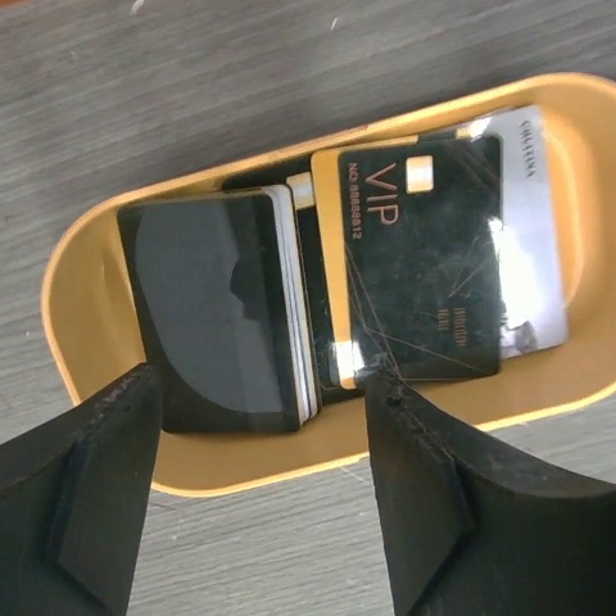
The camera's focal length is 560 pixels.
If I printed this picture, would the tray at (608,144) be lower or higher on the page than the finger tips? Higher.
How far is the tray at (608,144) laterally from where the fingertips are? Right: 10.7 cm.
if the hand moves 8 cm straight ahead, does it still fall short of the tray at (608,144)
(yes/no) No.
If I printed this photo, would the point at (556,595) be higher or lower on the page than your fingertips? Lower.
